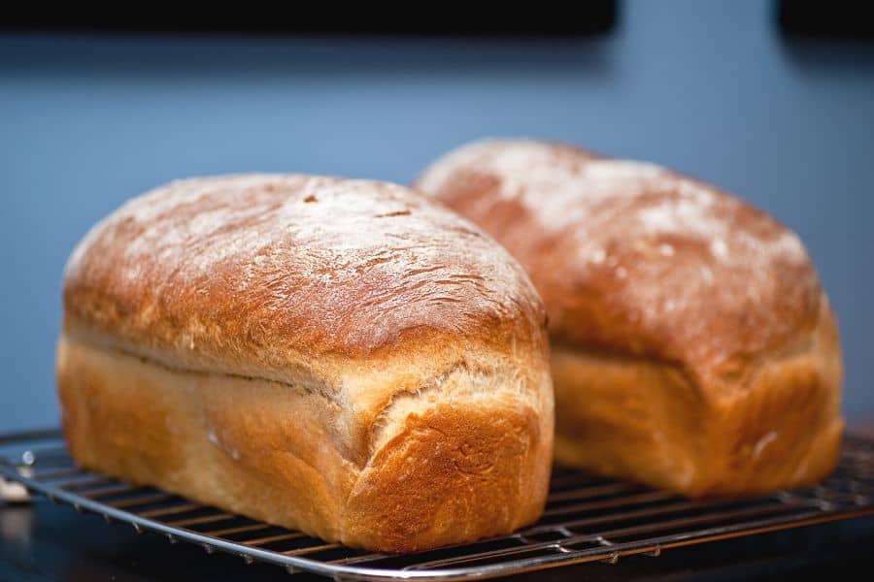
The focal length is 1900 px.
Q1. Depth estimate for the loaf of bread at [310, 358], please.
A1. 0.687 metres.

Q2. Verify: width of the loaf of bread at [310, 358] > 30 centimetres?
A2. No.

